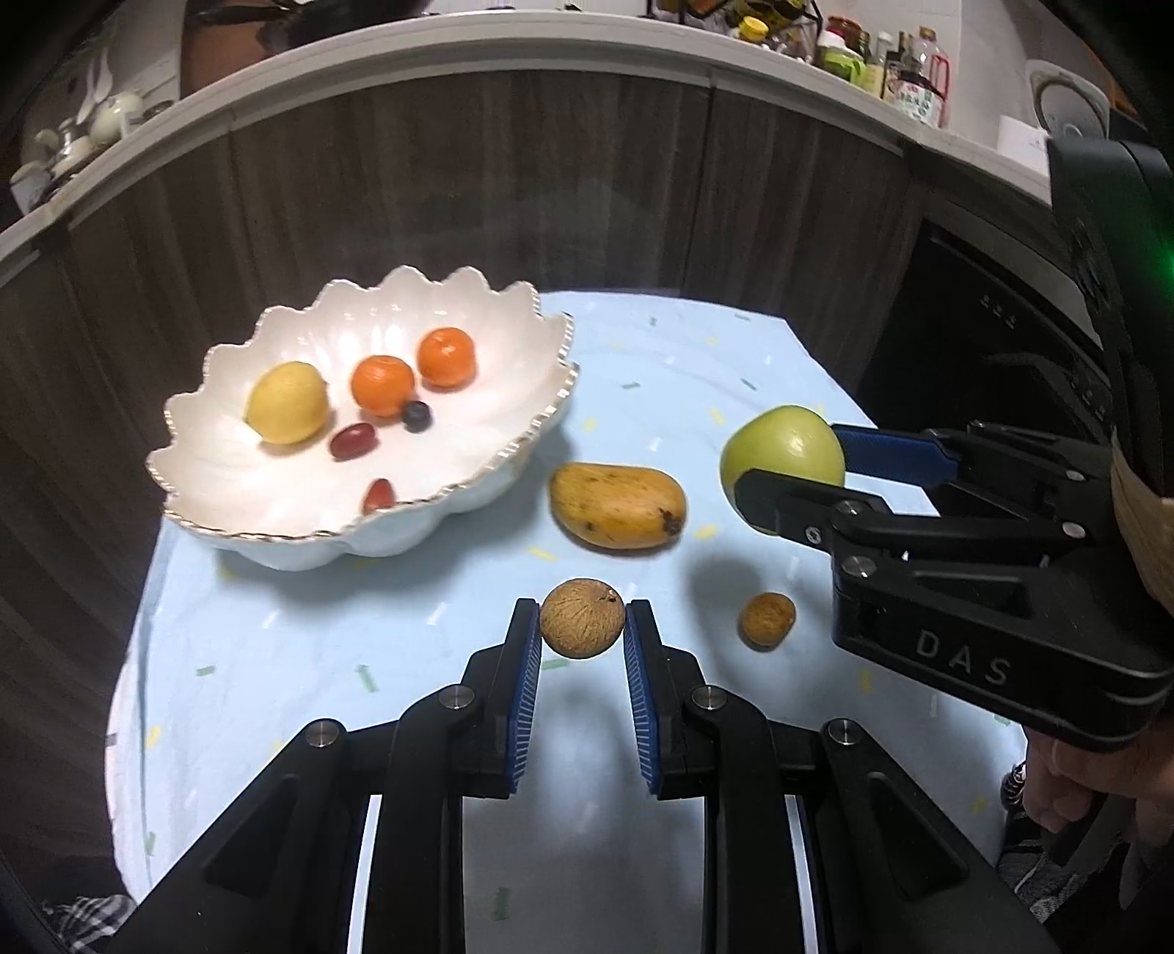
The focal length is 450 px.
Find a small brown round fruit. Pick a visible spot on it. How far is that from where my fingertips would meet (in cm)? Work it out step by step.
Where the fingertips would meet: pixel (581, 617), depth ≈ 13.1 cm
Small brown round fruit: pixel (580, 617), depth ≈ 11.0 cm
Forward = object depth − fingertip depth = 11.0 − 13.1 = -2.1 cm
Right of the fingertips ≈ 0.0 cm
Down from the fingertips ≈ -0.6 cm
Total distance = √(forward² + right² + down²) = √((-2.1)² + 0.0² + (-0.6)²) = 2.2 cm
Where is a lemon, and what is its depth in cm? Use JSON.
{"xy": [287, 409], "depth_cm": 23.9}
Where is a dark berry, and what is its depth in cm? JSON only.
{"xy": [417, 415], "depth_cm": 27.7}
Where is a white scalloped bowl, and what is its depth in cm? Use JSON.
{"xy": [283, 508], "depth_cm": 23.2}
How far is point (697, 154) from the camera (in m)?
0.432
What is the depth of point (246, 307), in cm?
44.9
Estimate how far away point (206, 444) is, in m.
0.226
